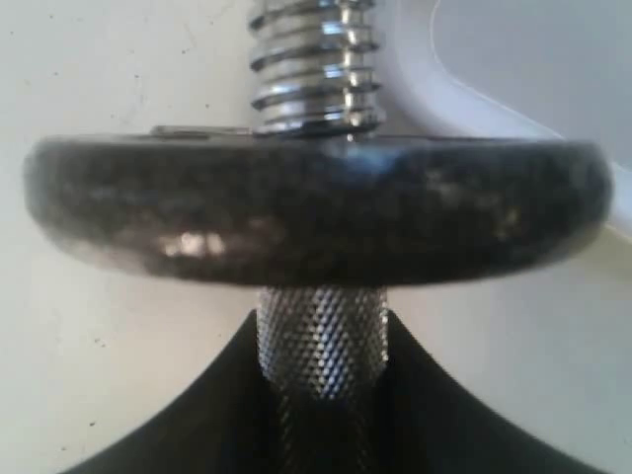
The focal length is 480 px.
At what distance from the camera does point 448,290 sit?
0.152 metres

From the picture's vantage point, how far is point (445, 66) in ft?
0.447

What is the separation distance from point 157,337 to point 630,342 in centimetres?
14.7

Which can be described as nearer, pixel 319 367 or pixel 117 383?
pixel 319 367

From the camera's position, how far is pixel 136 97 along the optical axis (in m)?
0.136

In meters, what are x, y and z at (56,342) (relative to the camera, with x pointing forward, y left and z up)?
(0.141, 0.074, -0.036)

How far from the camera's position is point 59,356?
0.142 metres

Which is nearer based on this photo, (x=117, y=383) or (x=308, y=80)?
(x=308, y=80)

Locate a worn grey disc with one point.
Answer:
[316,211]

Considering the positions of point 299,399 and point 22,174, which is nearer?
point 299,399

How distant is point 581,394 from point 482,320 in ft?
0.136

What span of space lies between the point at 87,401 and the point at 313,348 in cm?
9.7

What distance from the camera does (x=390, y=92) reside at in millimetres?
134

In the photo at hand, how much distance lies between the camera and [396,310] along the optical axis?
5.94 inches

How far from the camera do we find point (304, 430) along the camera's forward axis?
83 millimetres

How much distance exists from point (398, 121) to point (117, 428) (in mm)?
122

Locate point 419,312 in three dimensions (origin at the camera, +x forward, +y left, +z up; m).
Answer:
(0.152, -0.033, -0.030)

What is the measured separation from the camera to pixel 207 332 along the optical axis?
0.474 ft
